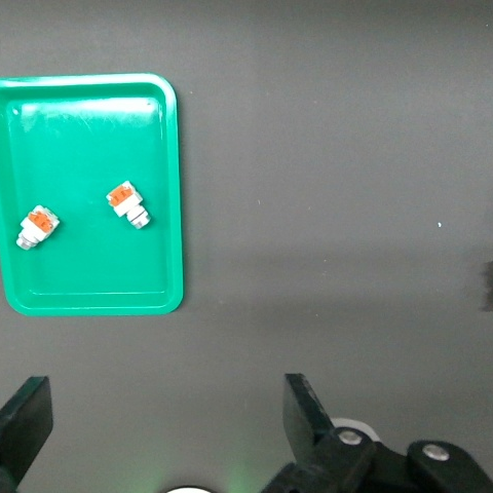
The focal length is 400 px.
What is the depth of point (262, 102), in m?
0.54
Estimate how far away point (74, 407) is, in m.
0.66
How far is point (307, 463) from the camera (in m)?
0.09
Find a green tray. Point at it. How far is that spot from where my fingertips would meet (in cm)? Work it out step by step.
Where the fingertips would meet: at (169, 401), depth ≈ 16.4 cm
Green tray: at (64, 139), depth ≈ 55.6 cm
Forward = object depth − fingertip depth = 55.6 − 16.4 = 39.2 cm
Right of the fingertips ≈ -17.2 cm
Down from the fingertips ≈ -21.9 cm
Total distance = √(forward² + right² + down²) = √(39.2² + (-17.2)² + (-21.9)²) = 48.1 cm
